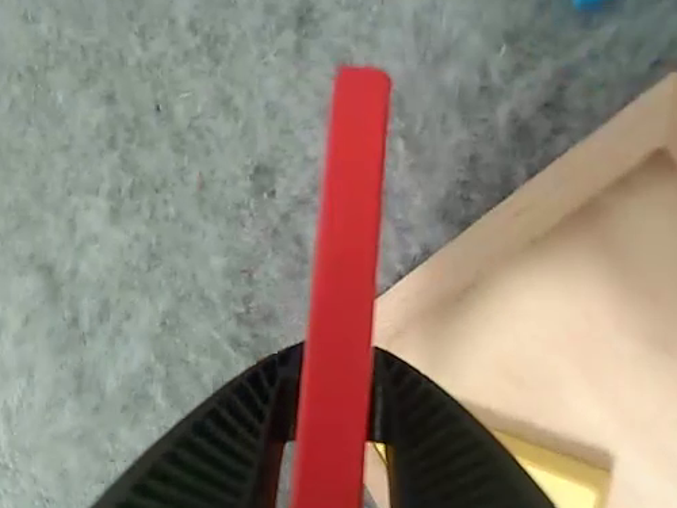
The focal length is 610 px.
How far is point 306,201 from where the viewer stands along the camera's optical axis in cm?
18.4

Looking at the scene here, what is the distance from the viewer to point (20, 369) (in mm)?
292

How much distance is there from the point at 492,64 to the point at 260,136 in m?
0.08

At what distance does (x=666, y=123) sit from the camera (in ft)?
0.39

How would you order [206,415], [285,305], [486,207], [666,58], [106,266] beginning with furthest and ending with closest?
[106,266] → [285,305] → [486,207] → [666,58] → [206,415]

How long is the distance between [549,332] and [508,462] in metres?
0.06

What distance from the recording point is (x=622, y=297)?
0.13 metres

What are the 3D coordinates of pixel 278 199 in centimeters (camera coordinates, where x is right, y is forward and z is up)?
(-1.9, 19.0, 1.7)

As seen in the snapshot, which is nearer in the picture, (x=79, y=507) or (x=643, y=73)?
(x=643, y=73)

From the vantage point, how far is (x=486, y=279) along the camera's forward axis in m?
0.15

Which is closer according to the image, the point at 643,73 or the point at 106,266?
the point at 643,73

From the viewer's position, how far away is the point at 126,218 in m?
0.24

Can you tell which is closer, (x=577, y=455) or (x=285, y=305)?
(x=577, y=455)

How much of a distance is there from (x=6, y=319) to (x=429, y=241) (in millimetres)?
227

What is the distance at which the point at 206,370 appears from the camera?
219mm

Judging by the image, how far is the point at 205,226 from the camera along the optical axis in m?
0.21

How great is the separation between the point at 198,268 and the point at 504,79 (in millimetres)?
122

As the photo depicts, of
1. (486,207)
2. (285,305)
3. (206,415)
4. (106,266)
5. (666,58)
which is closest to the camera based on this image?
(206,415)

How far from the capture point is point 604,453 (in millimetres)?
140

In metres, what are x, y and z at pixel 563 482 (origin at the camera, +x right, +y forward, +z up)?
(0.052, 0.139, -0.053)

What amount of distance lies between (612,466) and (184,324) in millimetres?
148

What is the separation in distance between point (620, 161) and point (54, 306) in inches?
9.27

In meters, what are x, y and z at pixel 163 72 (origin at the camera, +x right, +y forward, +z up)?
(-0.060, 0.215, 0.062)
